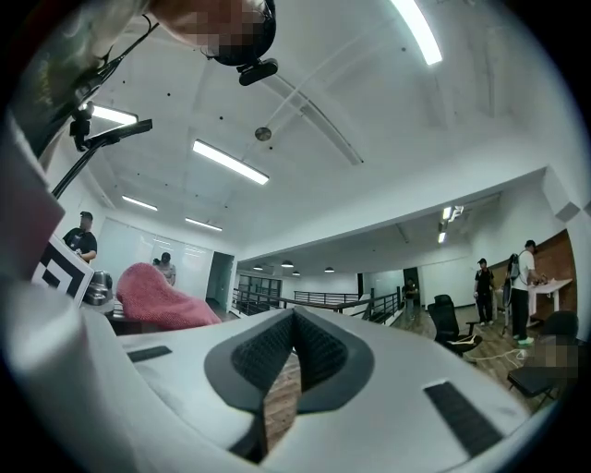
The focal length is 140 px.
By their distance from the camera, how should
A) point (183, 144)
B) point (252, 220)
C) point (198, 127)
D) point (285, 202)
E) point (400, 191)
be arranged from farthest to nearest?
1. point (252, 220)
2. point (285, 202)
3. point (183, 144)
4. point (198, 127)
5. point (400, 191)

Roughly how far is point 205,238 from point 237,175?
306.6 centimetres

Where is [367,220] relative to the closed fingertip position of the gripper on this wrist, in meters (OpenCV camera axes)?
(1.096, -0.270, 1.798)

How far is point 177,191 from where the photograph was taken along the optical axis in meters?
3.723

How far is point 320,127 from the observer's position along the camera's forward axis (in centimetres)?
176.9

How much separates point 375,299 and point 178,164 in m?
6.038

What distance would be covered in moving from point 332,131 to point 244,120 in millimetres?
1464

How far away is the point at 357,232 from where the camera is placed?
2088mm

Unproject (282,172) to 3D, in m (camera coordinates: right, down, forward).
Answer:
(-0.267, -1.405, 2.951)

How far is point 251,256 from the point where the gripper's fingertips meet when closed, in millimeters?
4863

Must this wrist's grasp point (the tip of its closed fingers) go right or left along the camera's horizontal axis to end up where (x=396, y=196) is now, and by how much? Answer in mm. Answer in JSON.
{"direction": "right", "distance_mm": 1434}

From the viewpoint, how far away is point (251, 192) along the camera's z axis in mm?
3702

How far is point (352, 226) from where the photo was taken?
2090 mm

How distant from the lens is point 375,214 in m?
1.836

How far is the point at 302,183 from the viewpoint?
126.01 inches

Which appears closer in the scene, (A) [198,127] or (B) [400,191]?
(B) [400,191]

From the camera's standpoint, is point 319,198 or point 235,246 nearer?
point 319,198

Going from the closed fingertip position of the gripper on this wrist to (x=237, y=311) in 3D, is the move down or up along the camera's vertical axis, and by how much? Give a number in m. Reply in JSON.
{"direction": "down", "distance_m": 2.795}

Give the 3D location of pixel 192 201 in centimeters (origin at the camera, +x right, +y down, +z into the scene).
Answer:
(-354.1, -115.9, 416.1)

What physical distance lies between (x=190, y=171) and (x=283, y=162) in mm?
2528

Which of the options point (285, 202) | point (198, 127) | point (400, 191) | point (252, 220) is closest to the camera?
point (400, 191)

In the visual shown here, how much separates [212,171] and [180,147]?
96.4 centimetres

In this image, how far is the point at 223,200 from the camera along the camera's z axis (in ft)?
13.632

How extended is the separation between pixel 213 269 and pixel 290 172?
5.178 m

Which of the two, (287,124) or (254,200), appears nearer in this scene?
(287,124)

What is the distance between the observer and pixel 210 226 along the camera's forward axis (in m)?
3.986

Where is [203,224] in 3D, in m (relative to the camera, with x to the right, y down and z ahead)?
(-2.787, -0.340, 3.847)
